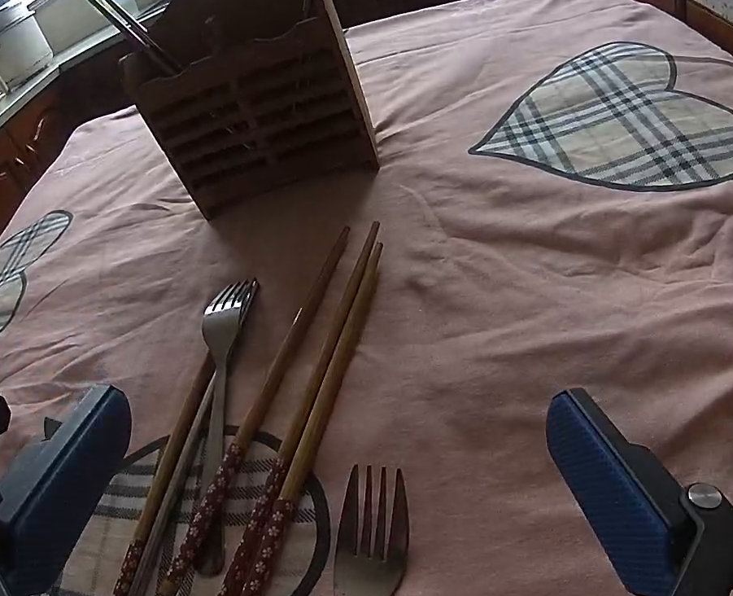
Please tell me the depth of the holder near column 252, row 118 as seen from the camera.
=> I'd say 0.314 metres.
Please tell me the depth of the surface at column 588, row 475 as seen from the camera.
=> I'd say 0.092 metres.
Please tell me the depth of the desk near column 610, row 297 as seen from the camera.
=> I'd say 0.209 metres.
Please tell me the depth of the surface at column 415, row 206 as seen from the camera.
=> I'd say 0.301 metres.
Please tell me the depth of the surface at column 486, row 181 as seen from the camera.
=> I'd say 0.296 metres.
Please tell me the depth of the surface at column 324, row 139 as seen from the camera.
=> I'd say 0.331 metres.
